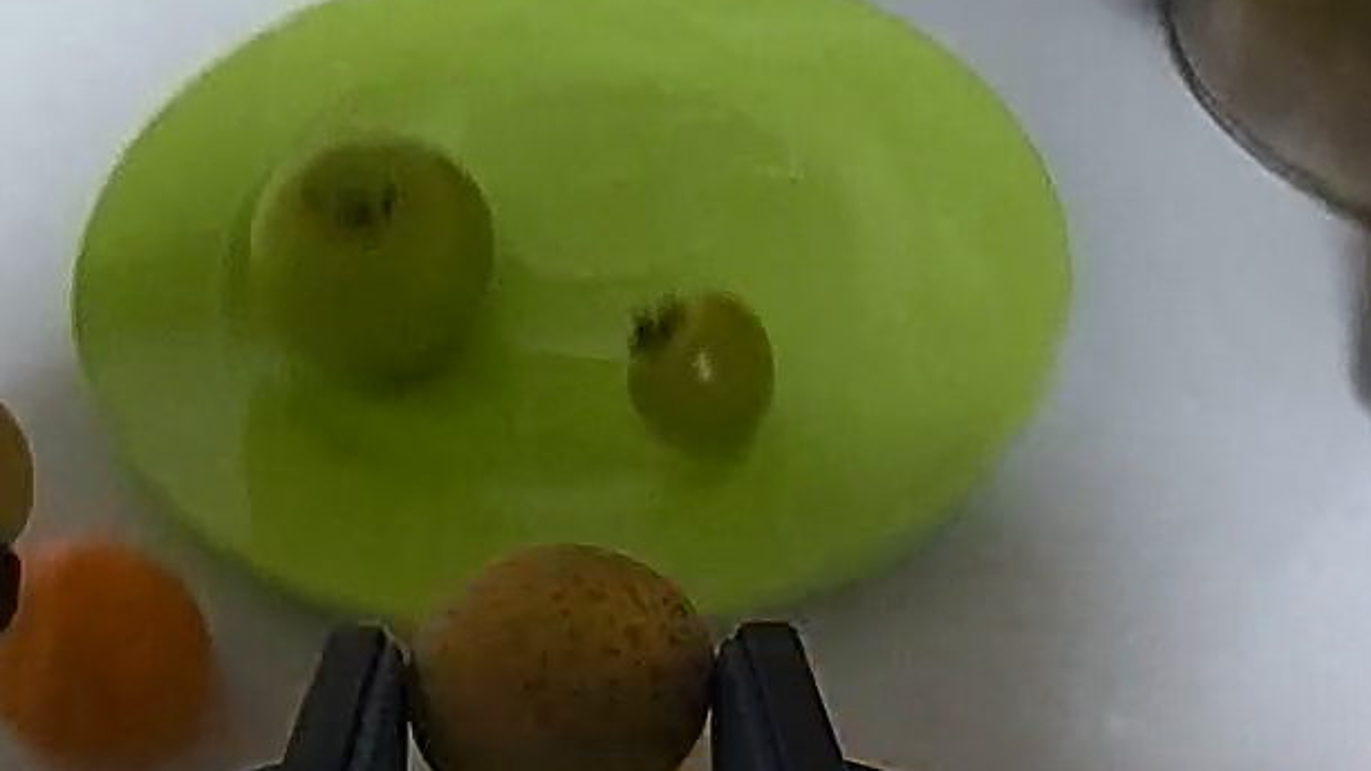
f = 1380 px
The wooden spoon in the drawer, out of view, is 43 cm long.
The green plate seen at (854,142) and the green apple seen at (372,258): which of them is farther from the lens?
the green plate

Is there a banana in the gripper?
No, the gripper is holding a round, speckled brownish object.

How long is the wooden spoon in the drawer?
43 cm long

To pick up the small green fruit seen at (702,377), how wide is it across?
approximately 2.8cm

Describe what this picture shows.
A gripper holds a round, speckled brownish object by a green plate with two round fruit-like items on it, and a blurry orange object sits on the pale surface to the left.

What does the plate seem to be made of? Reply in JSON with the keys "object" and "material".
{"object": "plate", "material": "plastic"}

